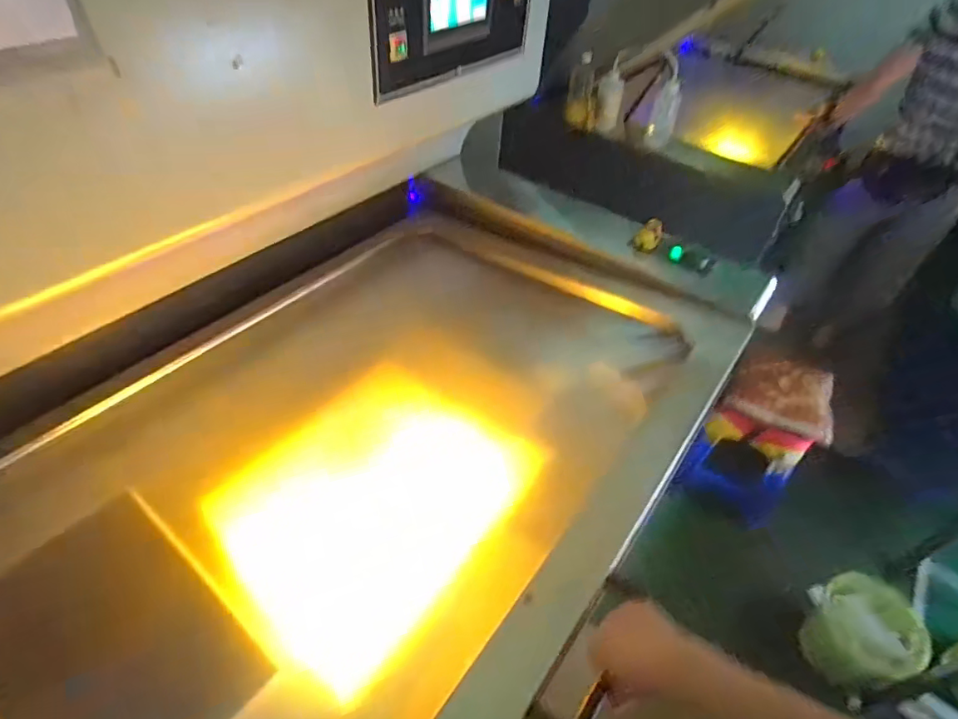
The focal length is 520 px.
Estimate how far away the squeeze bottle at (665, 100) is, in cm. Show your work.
Edge pixels: (676, 55), (653, 148)
Real span ≈ 28.7 cm
Span in pixels = √((676 - 653)² + (148 - 55)²) = 96 px
Depth = focal length · real span / span in pixels = 520 · 28.7 / 96 = 155.5 cm
